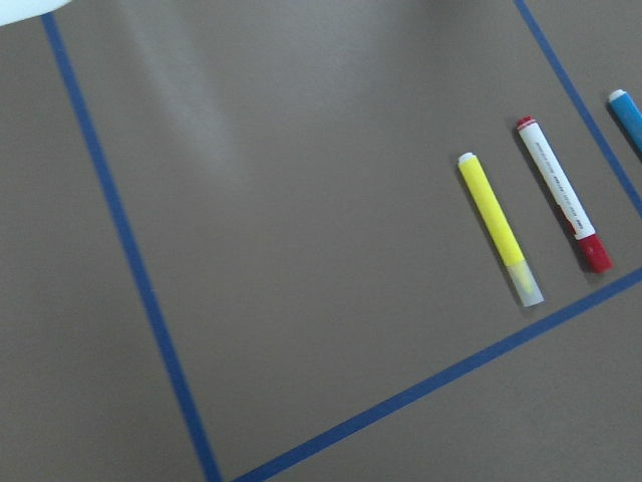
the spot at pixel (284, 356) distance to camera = 0.345 metres
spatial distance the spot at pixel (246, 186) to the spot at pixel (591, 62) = 0.343 metres
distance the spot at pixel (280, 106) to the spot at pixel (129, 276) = 0.180 metres
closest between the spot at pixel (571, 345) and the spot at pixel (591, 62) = the spot at pixel (571, 345)
